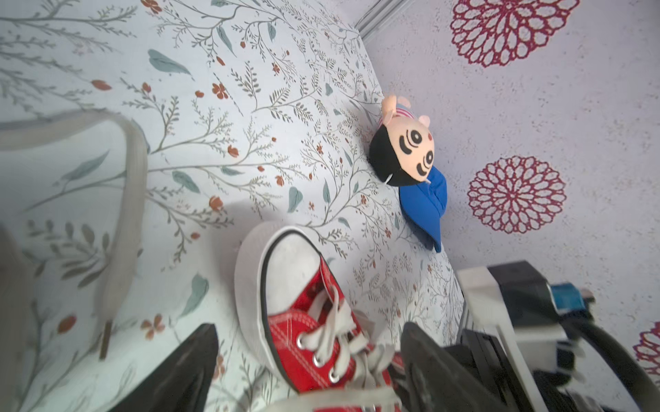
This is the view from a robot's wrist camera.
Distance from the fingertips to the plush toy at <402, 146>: 34.5 centimetres.
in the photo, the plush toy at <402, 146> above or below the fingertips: Above.
